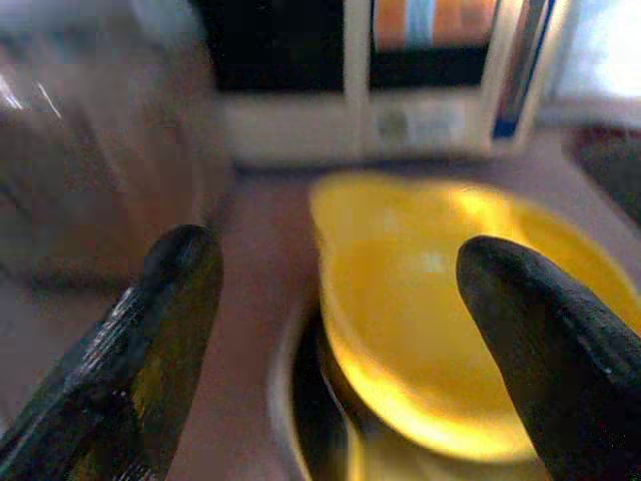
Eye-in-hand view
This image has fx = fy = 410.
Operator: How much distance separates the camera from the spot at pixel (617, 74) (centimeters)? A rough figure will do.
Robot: 39 cm.
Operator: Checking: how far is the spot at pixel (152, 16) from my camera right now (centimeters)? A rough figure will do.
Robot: 16 cm.
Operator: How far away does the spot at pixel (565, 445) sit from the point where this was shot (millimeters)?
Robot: 66 mm.
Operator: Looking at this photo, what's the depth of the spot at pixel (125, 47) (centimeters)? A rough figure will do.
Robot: 16 cm.
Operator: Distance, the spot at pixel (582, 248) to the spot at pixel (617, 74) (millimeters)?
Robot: 339 mm.
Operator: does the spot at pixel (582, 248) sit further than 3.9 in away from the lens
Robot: Yes.
